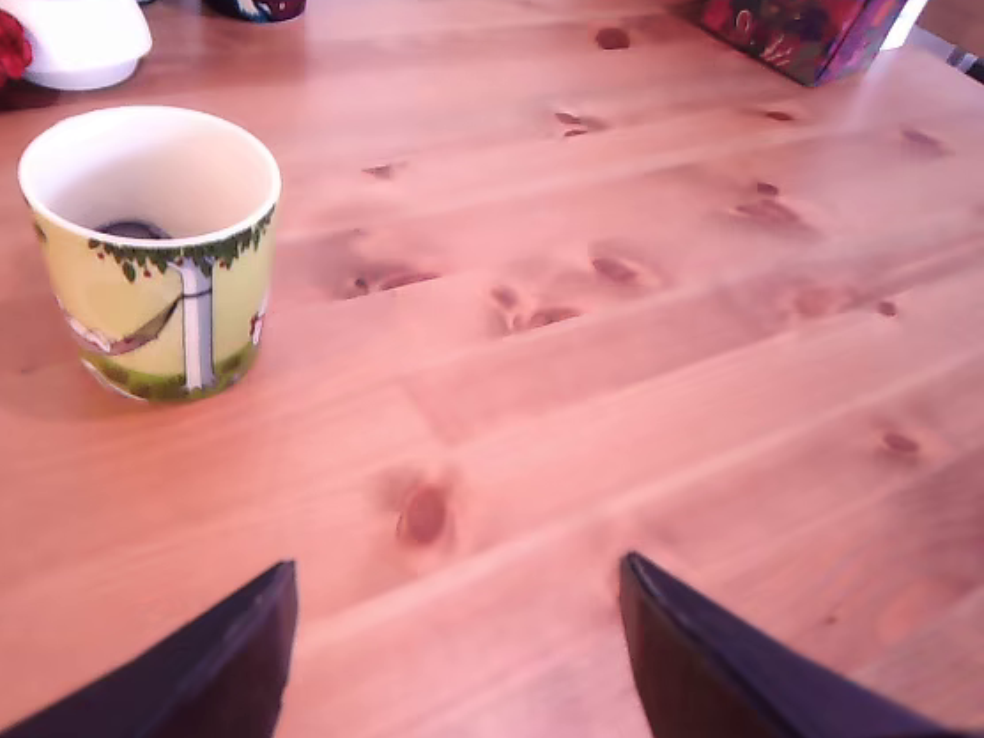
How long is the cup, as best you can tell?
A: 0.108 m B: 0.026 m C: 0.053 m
A
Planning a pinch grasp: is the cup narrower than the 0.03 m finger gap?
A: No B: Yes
A
